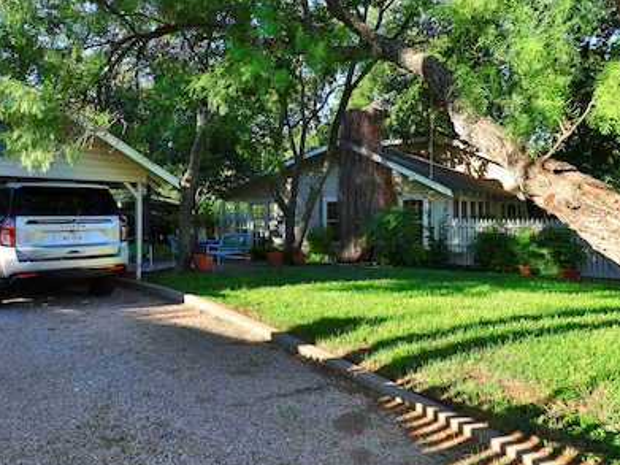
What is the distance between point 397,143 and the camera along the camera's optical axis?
2307 cm

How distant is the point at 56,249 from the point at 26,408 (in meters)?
3.97

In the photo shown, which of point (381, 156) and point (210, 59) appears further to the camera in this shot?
point (381, 156)

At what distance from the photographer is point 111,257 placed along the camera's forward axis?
827 centimetres

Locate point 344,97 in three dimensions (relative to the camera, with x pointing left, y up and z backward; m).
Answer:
(-1.04, 4.21, -16.27)

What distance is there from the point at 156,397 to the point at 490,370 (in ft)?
10.3

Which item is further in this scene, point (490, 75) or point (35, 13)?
point (35, 13)

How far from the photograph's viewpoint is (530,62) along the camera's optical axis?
450cm

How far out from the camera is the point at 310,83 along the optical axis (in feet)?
57.7

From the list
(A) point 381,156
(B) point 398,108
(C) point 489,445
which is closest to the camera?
(C) point 489,445

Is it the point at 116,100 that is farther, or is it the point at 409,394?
the point at 116,100

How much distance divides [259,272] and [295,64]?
20.2 ft

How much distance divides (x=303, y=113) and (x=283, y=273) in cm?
688

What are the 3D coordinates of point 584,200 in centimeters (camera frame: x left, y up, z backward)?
(-186, 23, -380)

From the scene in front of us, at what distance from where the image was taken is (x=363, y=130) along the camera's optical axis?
59.5 ft

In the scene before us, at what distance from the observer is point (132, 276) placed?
11.5 m

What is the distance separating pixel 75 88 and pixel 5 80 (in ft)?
4.41

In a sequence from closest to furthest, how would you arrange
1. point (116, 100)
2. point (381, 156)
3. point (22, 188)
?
point (22, 188), point (116, 100), point (381, 156)

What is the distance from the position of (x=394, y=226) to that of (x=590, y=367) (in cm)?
1074

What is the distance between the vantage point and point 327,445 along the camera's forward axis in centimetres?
385

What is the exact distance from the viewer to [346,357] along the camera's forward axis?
19.1 feet

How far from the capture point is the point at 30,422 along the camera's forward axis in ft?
12.6

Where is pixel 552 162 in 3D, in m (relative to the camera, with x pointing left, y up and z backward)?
(-1.82, 0.54, -4.17)
